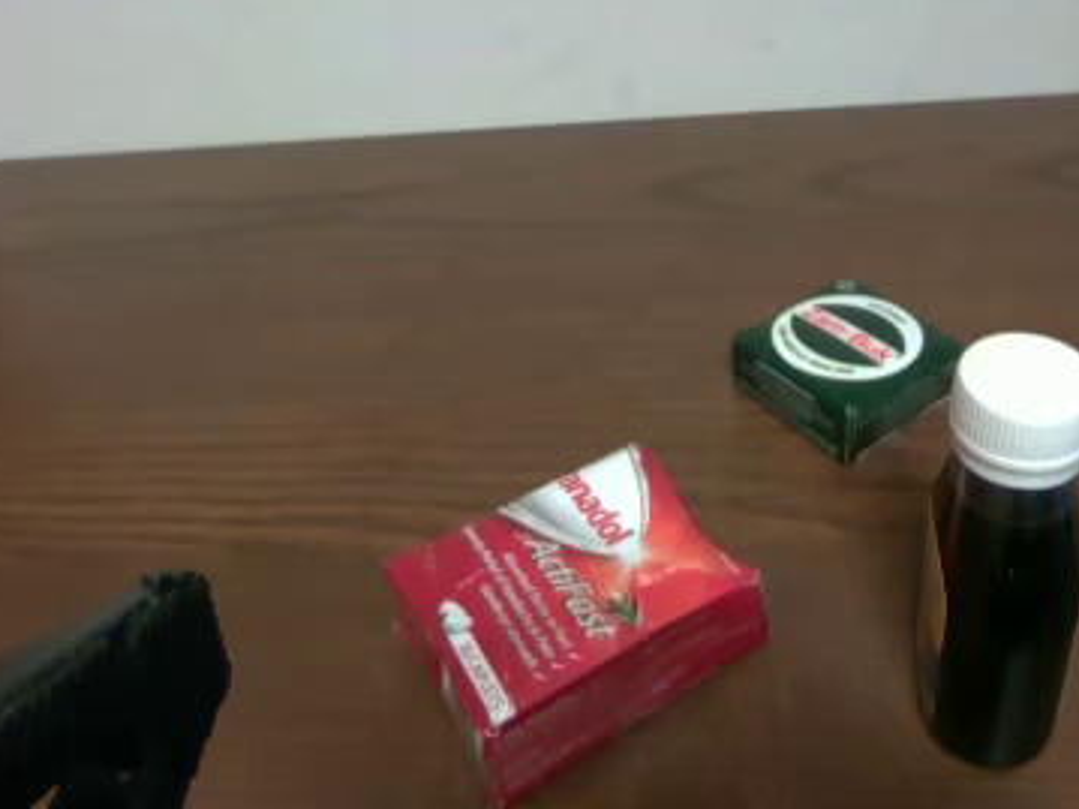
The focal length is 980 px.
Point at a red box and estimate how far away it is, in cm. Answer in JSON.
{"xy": [575, 602], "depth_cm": 26.2}
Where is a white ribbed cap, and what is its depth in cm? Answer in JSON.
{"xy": [1023, 383], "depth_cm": 20.7}
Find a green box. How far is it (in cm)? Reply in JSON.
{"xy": [843, 362], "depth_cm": 35.7}
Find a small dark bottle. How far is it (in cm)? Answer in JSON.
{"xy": [1002, 563], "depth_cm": 21.6}
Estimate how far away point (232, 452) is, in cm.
38.5
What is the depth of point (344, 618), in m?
0.310
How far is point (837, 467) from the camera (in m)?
0.348
